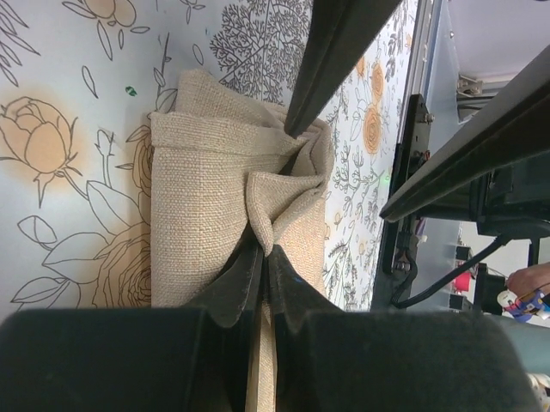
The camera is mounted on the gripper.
> I need to know if the surface at column 448, row 112 is closer than 26 cm to the camera. True or false?
False.
> Who's closer to the camera, the surface at column 148, row 46 or the surface at column 38, row 61? Answer in a sentence.
The surface at column 38, row 61 is closer.
> Which one is closer up, the surface at column 545, row 164 or the surface at column 294, row 130? Tell me briefly.
Should be the surface at column 294, row 130.
> Estimate the camera's range to the surface at column 319, row 264. Round it. Answer in a sentence.
That's 17 cm.
> distance the surface at column 319, row 264 and the surface at column 38, row 61
Round it. Answer in a sentence.
That's roughly 14 cm.
> i need the depth for the surface at column 92, row 61
Round it. Tell me briefly.
Somewhere near 10 cm.
> how far away is the surface at column 148, row 46 from the surface at column 92, row 61
Round it. Tell me briefly.
Straight line: 2 cm.
